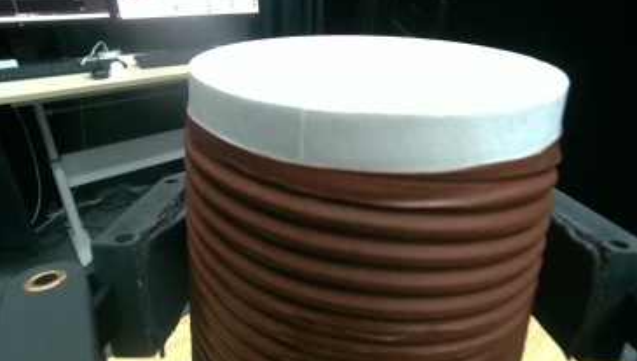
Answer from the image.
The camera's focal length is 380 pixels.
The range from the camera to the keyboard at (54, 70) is 1.3 m.
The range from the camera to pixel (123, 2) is 1.4 m.
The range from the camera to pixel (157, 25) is 1.7 m.
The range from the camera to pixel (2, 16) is 1.2 m.
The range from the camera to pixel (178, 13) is 1.6 m.
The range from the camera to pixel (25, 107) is 1.4 m.
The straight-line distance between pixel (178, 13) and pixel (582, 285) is 1.8 m.
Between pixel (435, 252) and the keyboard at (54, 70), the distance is 1.6 m.
